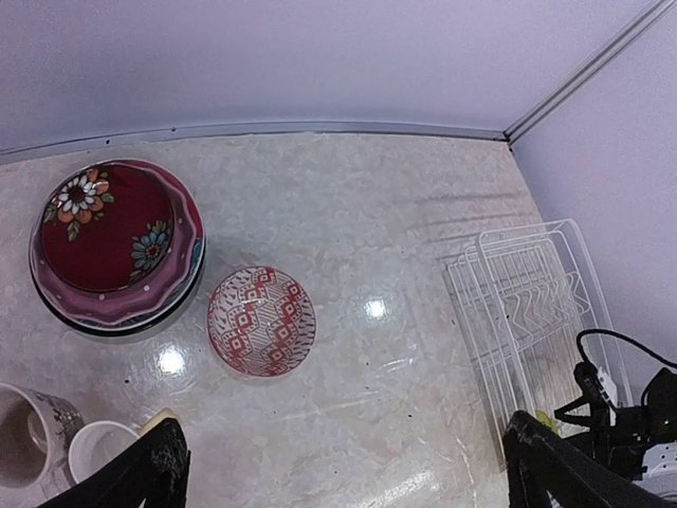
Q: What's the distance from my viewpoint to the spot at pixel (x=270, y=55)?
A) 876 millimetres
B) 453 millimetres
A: B
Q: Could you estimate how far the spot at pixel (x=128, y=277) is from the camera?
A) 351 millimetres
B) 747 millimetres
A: A
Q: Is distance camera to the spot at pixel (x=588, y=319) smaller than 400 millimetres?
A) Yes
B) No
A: B
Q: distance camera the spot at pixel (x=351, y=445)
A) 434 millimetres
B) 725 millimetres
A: A
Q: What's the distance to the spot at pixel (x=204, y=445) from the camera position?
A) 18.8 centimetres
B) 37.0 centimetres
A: B
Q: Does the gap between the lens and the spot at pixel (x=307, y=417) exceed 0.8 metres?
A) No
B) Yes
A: A
